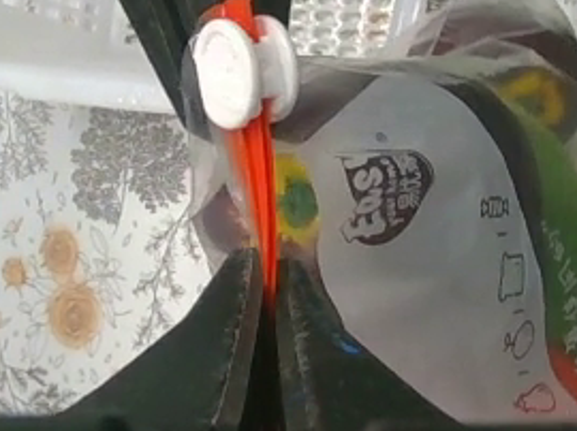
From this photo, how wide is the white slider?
The width of the white slider is 0.016 meters.
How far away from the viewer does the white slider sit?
Along the camera's viewing axis, the white slider is 0.126 meters out.
